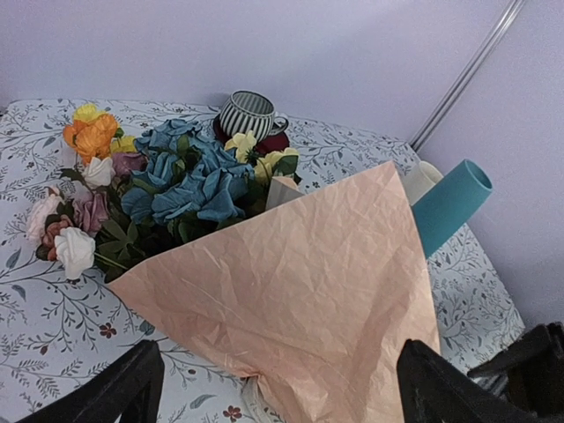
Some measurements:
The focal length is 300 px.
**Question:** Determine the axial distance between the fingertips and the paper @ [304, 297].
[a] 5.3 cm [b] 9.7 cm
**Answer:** b

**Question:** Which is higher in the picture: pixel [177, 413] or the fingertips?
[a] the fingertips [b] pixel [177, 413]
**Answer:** a

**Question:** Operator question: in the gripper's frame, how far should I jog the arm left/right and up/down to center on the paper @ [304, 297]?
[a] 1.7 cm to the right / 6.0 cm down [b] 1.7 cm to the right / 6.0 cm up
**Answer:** a

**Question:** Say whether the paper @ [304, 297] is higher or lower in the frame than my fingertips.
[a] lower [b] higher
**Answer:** b

